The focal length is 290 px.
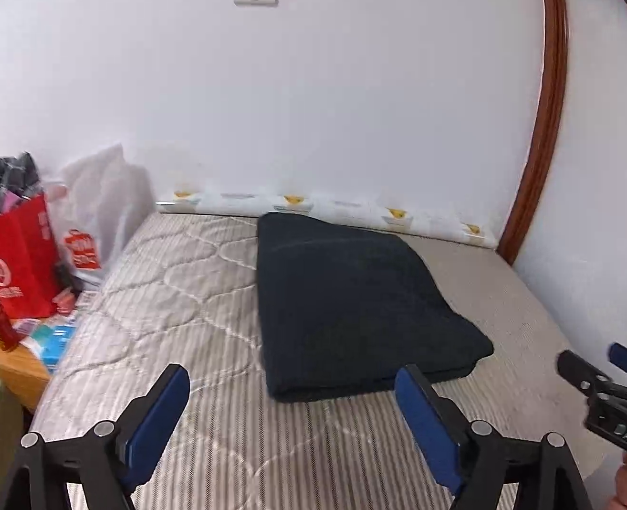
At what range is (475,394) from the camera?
30.8 cm

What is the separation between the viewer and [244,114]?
55.6 centimetres

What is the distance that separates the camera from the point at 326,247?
412mm

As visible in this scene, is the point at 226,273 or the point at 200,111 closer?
the point at 226,273

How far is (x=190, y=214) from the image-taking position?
1.946 ft

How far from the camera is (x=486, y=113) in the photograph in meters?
0.60

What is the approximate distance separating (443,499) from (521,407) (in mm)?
196

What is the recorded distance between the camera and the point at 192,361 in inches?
11.55

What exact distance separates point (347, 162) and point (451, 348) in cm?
46.8

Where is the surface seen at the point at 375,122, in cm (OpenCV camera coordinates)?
(14.0, -29.6, 60.1)

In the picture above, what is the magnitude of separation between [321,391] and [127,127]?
2.116 feet

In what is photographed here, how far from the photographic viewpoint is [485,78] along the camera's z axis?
0.55 m

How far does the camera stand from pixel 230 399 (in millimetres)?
262

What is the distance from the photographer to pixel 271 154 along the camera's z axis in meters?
0.61

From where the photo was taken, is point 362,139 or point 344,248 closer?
point 344,248

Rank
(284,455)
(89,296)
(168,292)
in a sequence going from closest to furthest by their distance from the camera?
(284,455), (168,292), (89,296)

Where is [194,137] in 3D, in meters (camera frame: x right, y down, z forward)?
(-0.249, -0.259, 0.562)

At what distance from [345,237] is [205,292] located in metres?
0.23

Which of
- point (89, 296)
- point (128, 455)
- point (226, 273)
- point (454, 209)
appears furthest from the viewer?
point (454, 209)

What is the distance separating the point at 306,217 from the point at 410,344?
306 mm

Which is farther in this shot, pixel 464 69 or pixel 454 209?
pixel 454 209

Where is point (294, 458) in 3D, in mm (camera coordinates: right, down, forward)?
(-15, 181, 219)

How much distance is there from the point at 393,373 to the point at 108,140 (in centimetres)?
71.3
